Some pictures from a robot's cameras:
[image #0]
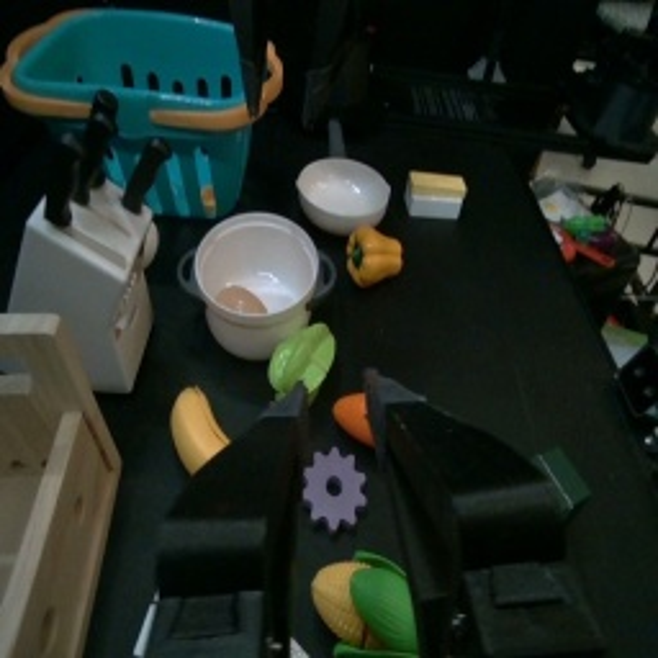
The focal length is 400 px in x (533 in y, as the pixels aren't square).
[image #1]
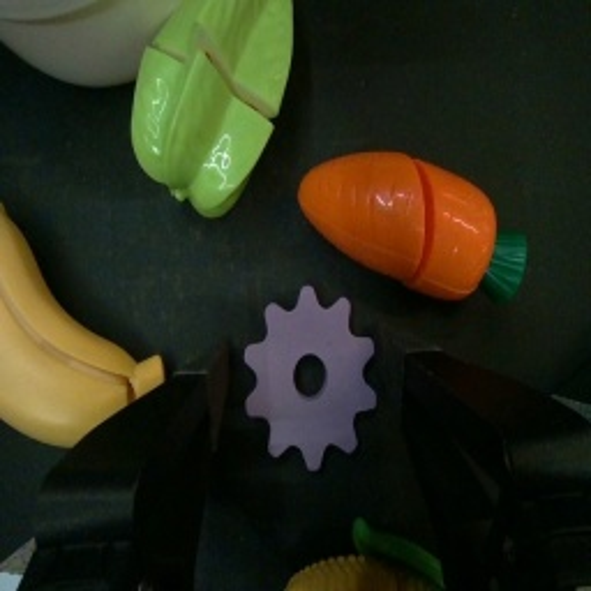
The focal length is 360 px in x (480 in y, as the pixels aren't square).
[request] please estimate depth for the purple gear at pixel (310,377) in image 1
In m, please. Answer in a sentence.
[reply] The purple gear at pixel (310,377) in image 1 is at a depth of 0.151 meters.
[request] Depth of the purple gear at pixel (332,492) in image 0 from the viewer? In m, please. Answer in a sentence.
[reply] The distance from the camera to the purple gear at pixel (332,492) in image 0 is 0.324 meters.
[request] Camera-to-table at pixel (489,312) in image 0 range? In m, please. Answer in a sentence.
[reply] Measured from the camera, the table at pixel (489,312) in image 0 is 0.456 meters away.
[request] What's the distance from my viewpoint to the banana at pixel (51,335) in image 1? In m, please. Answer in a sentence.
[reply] Seen from the camera, the banana at pixel (51,335) in image 1 lies at a depth of 0.127 meters.
